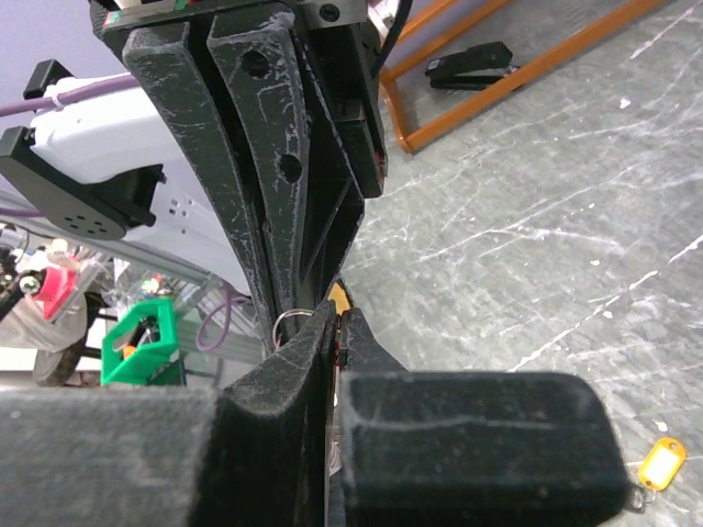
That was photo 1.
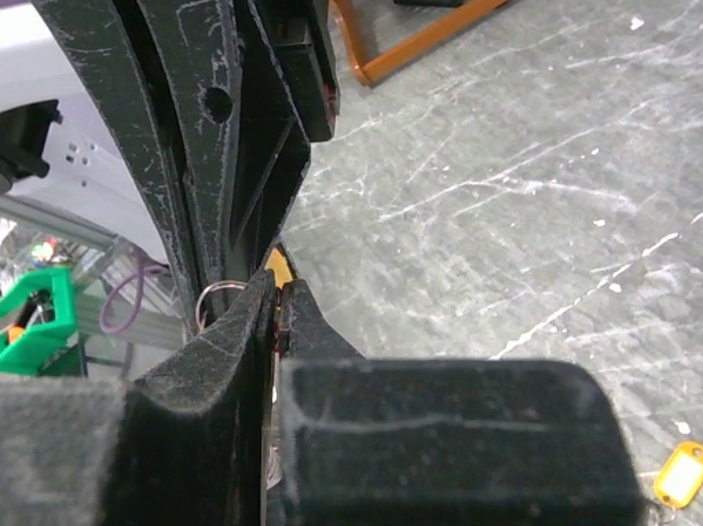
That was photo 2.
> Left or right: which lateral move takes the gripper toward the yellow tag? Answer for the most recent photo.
right
